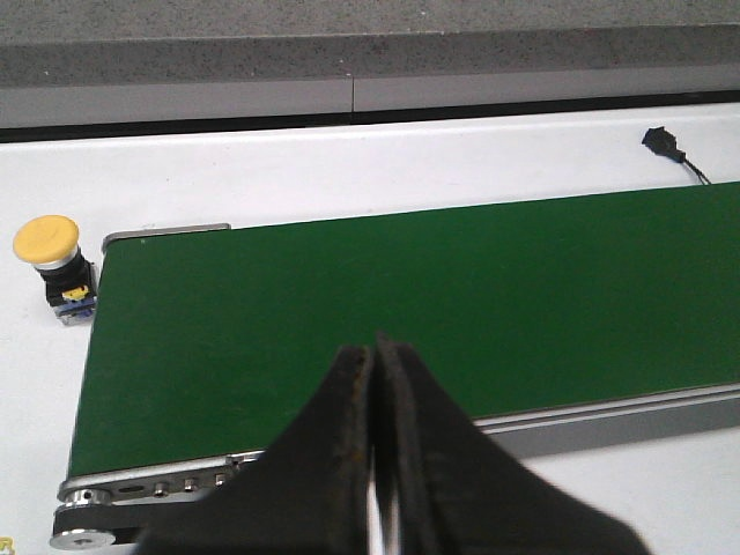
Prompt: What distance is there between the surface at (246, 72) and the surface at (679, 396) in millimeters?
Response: approximately 409 mm

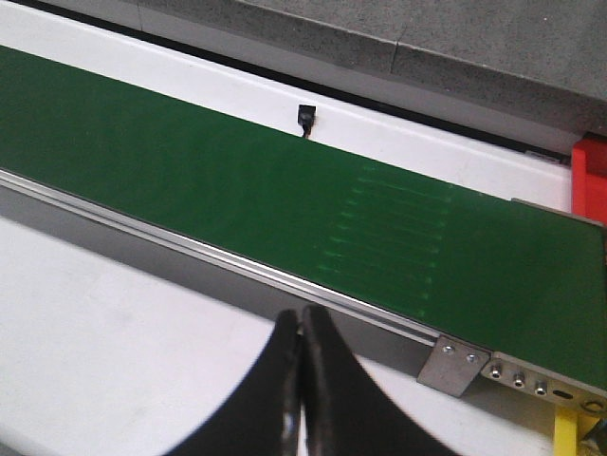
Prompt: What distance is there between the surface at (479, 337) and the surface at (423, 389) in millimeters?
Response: approximately 74 mm

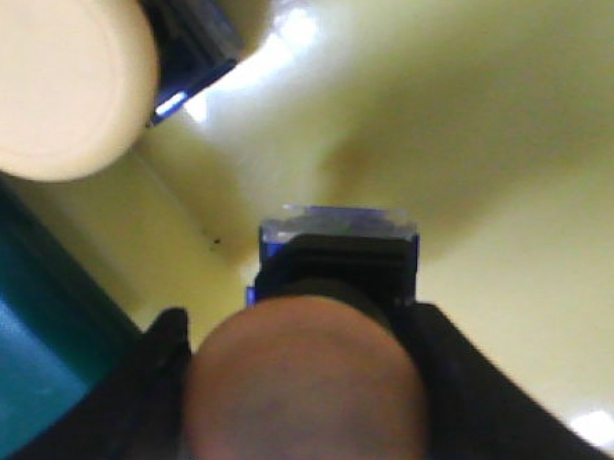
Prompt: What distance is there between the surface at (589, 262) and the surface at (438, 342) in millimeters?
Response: approximately 115 mm

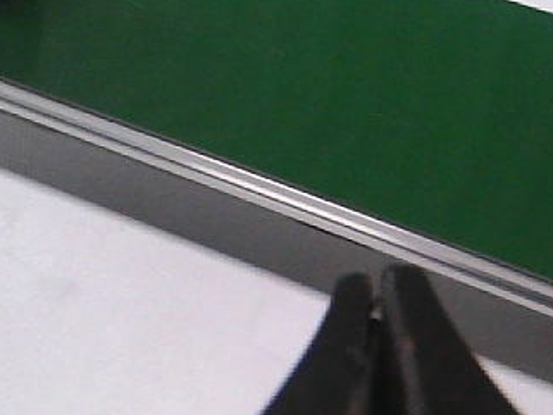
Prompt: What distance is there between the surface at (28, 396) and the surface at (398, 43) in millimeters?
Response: approximately 216 mm

